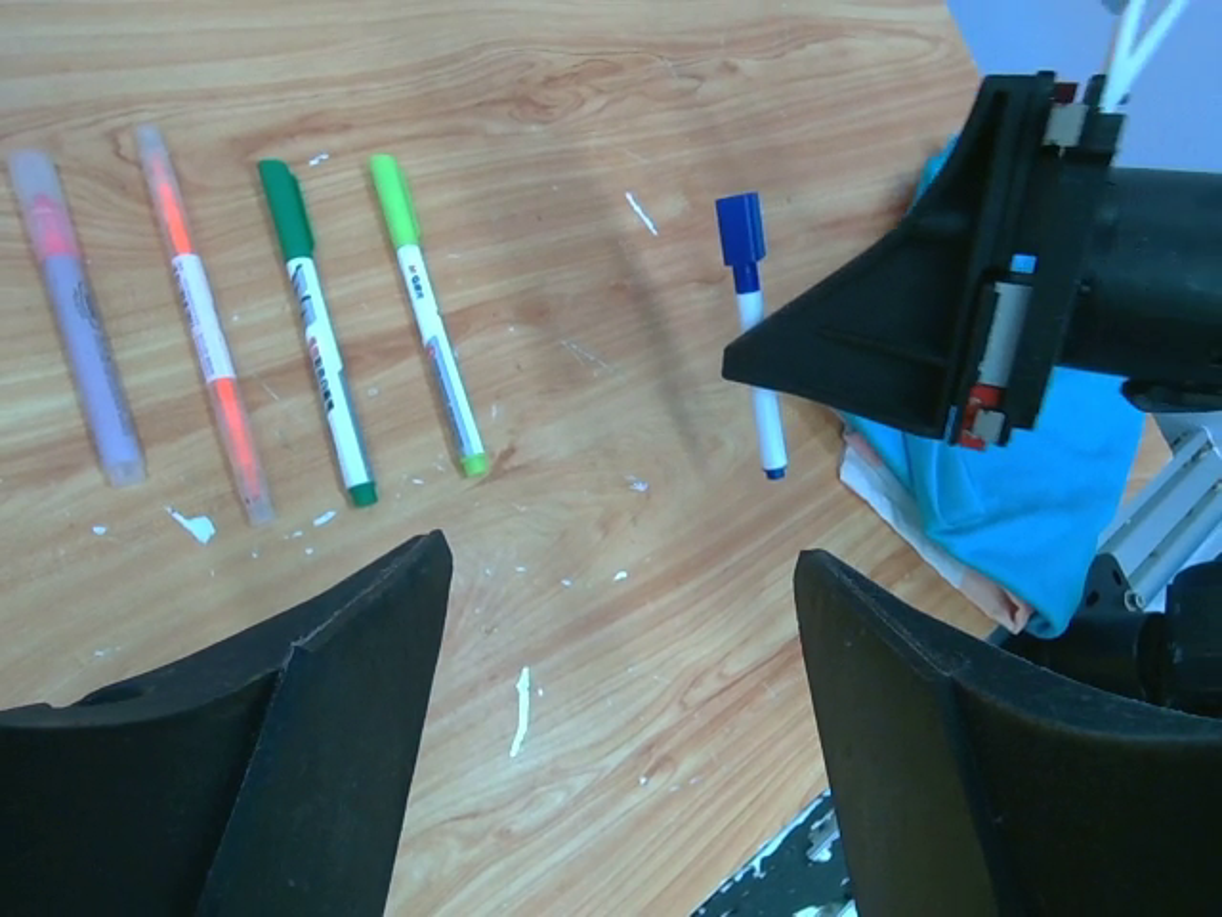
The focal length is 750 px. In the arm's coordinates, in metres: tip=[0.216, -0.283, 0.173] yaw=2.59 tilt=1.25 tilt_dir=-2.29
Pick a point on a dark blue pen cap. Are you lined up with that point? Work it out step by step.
Dark blue pen cap: pixel (739, 220)
Going straight down, the gripper lands at: (427, 632)
Gap right in the image ≈ 0.063 m
Gap up in the image ≈ 0.130 m
Image right, in the arm's axes = (cos(yaw), sin(yaw)) = (cos(2.59), sin(2.59)) = (-0.852, 0.524)
Image up, in the arm's axes = (-sin(yaw), cos(yaw)) = (-0.524, -0.852)
Move = gap right × image right + gap up × image up = 0.063 × (-0.852, 0.524) + 0.130 × (-0.524, -0.852) = (-0.122, -0.078) m
New position = tip + move = (0.216, -0.283) + (-0.122, -0.078) = (0.094, -0.361) m
Length of the move = √((-0.122)² + (-0.078)²) = 0.145 m
Lined up (within 0.02 m)? 0.145 ≥ 0.02, so no
